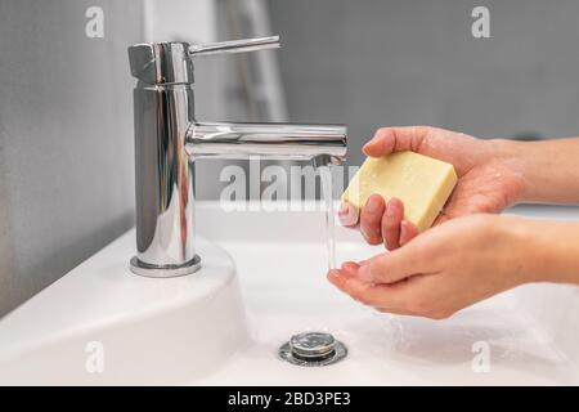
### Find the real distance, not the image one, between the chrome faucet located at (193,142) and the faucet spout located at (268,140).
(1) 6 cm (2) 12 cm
(1)

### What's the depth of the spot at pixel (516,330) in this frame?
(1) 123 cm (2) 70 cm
(2)

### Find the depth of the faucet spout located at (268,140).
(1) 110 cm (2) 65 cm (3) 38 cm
(2)

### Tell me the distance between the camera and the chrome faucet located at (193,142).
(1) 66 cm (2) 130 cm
(1)

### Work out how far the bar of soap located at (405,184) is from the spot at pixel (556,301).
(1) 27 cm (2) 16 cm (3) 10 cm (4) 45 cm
(2)

